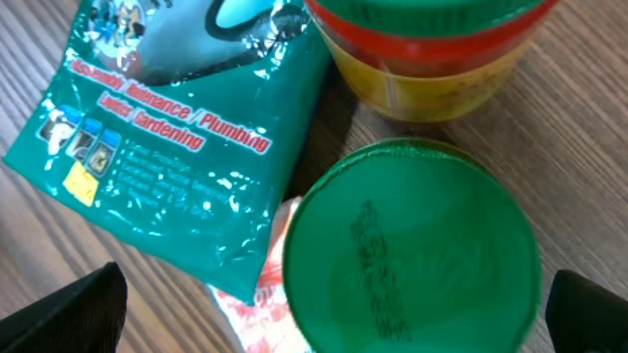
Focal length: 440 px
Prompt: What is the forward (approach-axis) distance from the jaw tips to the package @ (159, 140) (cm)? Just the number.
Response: 8.9

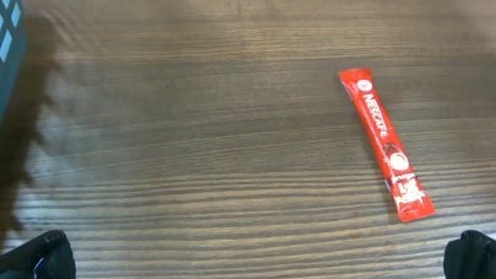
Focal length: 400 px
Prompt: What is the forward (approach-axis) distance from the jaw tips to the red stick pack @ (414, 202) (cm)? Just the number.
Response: 20.4

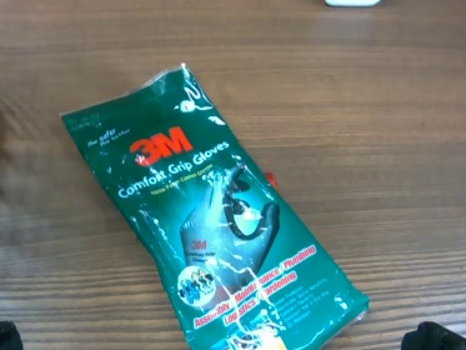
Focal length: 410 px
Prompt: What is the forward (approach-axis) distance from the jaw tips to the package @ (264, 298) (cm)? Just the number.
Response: 17.8

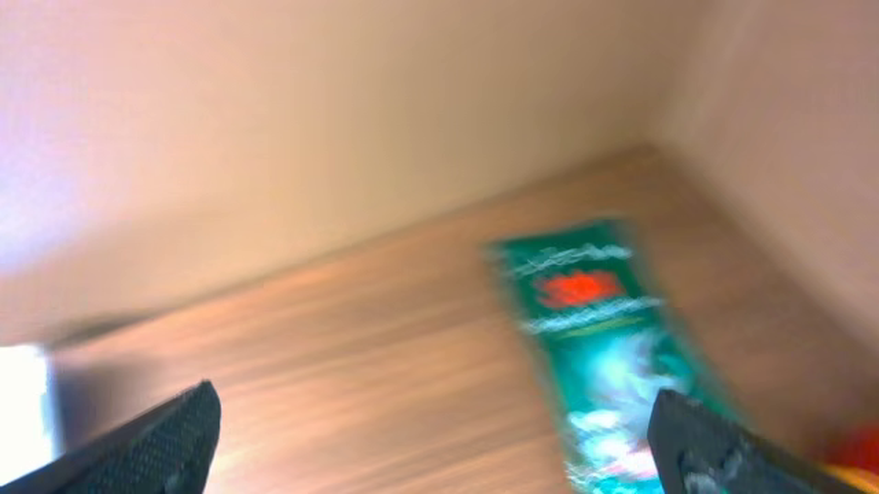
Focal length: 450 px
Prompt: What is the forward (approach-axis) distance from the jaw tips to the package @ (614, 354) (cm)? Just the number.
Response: 24.9

